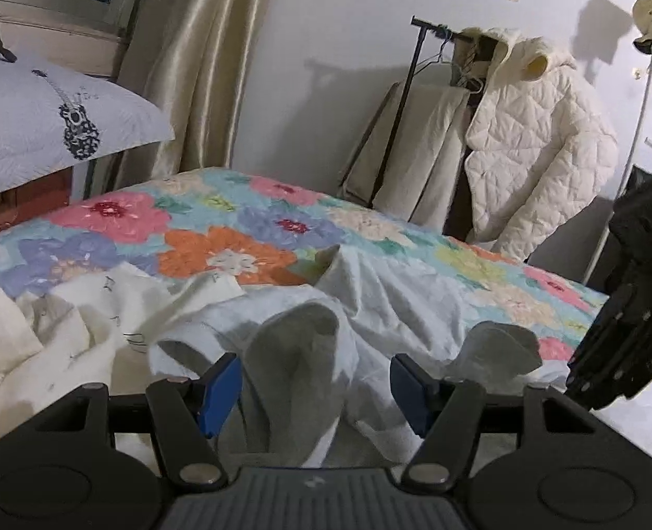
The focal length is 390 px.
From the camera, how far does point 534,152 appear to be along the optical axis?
0.920m

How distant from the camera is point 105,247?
338mm

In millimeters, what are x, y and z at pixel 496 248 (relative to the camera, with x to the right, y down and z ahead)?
(449, -45, 949)

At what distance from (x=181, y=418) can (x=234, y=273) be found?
0.311 meters

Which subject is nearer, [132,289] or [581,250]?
[132,289]

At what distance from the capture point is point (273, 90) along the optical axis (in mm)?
1295

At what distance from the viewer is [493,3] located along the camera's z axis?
107.2cm

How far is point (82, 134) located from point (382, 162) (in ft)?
2.894

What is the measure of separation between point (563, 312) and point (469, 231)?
0.543m

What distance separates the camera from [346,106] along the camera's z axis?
1284 millimetres

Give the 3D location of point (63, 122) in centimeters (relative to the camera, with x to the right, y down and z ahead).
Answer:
(-27.3, -15.2, 31.9)

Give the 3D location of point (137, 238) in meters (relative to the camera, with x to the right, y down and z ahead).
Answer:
(-0.202, -0.029, 0.381)

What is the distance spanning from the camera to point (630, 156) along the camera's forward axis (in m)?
0.965

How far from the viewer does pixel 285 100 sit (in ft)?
4.273

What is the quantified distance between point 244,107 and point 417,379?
4.572ft

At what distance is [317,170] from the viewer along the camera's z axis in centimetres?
136.5

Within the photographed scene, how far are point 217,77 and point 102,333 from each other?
909 millimetres

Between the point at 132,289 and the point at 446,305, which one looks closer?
the point at 132,289

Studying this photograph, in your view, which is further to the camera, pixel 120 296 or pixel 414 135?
pixel 414 135

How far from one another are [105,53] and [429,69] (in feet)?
3.008

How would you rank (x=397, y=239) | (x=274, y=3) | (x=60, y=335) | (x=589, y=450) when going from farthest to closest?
(x=274, y=3) → (x=397, y=239) → (x=60, y=335) → (x=589, y=450)

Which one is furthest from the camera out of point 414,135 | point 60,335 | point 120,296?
point 414,135

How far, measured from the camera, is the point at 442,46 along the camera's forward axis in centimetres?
101.9
